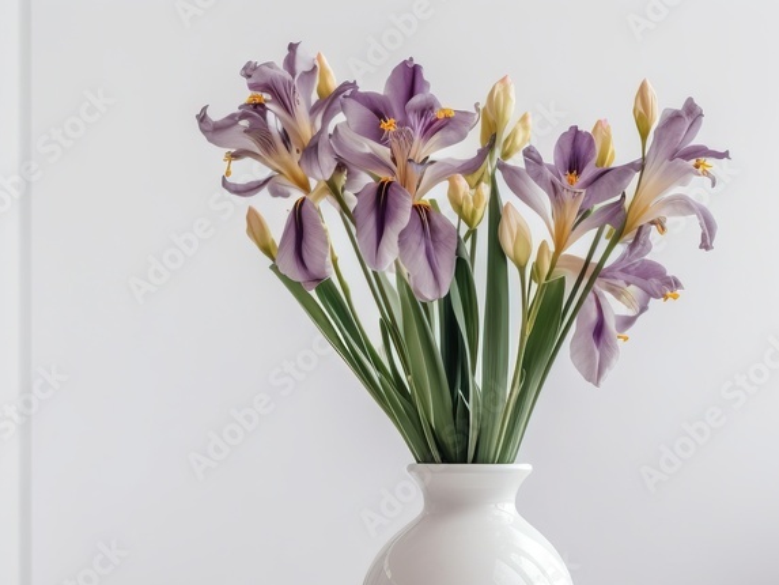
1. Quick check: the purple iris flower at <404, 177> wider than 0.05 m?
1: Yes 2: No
1
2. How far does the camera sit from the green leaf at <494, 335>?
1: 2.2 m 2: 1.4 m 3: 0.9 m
2
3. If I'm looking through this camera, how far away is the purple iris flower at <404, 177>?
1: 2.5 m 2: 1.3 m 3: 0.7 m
2
